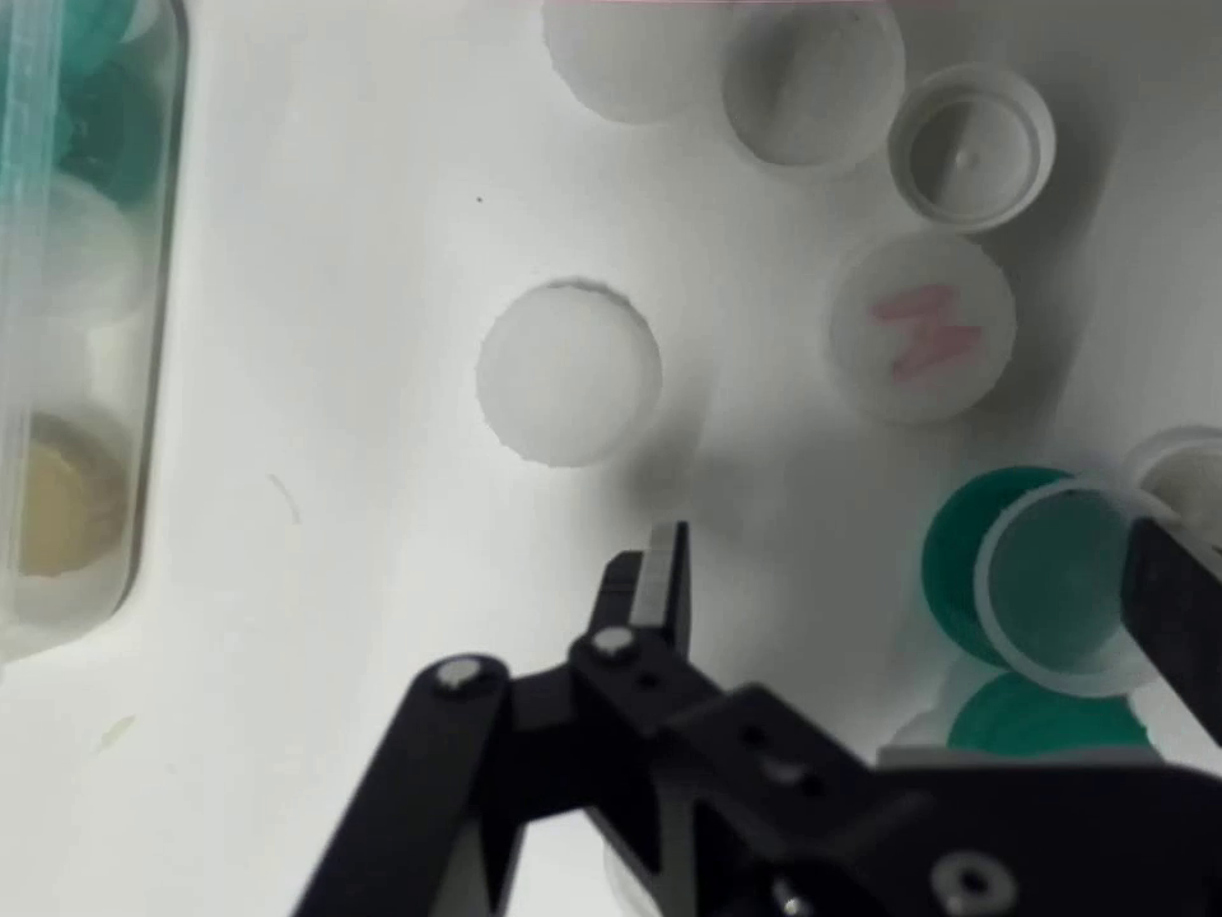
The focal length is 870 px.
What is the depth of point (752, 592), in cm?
19.2
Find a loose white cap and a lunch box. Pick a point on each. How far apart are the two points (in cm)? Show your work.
Loose white cap: at (569, 373), depth ≈ 18.8 cm
Lunch box: at (9, 320), depth ≈ 17.4 cm
Difference in the image plane ≈ 10.9 cm
Depth difference = 18.8 − 17.4 = 1.4 cm
Distance = √(difference in the image plane² + depth difference²) = √(10.9² + 1.4²) = 11.0 cm
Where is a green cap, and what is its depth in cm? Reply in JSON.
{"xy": [956, 562], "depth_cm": 17.8}
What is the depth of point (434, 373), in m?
0.202
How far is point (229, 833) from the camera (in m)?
0.218
